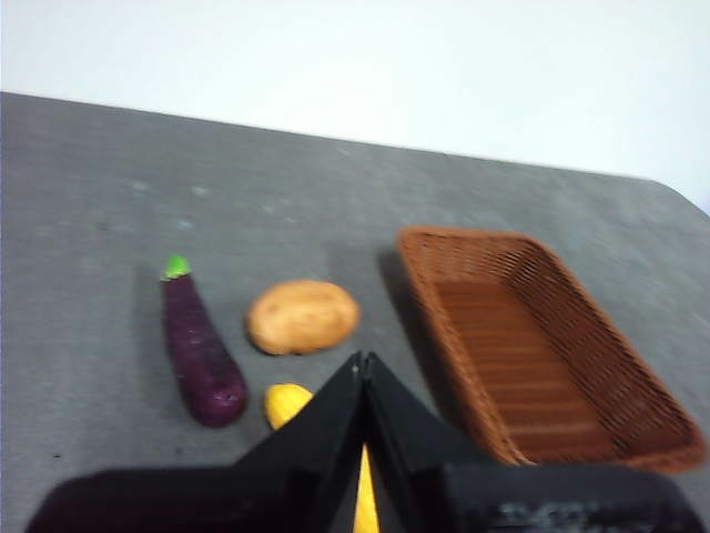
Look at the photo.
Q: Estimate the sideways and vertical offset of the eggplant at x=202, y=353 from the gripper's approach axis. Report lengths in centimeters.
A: 11.7 centimeters left, then 11.5 centimeters down
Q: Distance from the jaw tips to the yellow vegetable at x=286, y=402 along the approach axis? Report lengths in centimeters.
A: 18.8 centimeters
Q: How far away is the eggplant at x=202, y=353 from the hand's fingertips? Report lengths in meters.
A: 0.263 meters
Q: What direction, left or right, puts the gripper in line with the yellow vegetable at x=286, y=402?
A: Left
